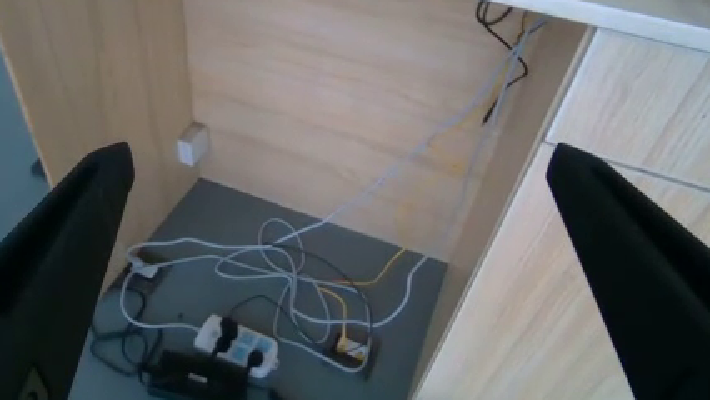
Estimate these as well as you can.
### Tell me the distance from the viewpoint to the point at x=132, y=307.
[A] 11.08 metres
[B] 5.34 metres
[C] 1.24 metres
[D] 2.57 metres
[C] 1.24 metres

### Compute the depth of the point at x=635, y=64 in camera coordinates.
[A] 0.49 metres
[B] 0.30 metres
[A] 0.49 metres

### camera to the point at x=274, y=65 distance pls
[A] 0.52 metres
[B] 0.24 metres
[C] 2.45 metres
[D] 1.13 metres
[D] 1.13 metres

### depth of the point at x=170, y=44
[A] 1.10 metres
[B] 1.78 metres
[A] 1.10 metres

### What's the 3D distance the point at x=660, y=102 to the point at x=567, y=342?
[A] 0.20 metres
[B] 0.11 metres
[C] 0.06 metres
[D] 0.37 metres
[D] 0.37 metres

### Farther one, the point at x=567, y=342 or the point at x=660, y=102?
[A] the point at x=567, y=342
[B] the point at x=660, y=102
[A] the point at x=567, y=342

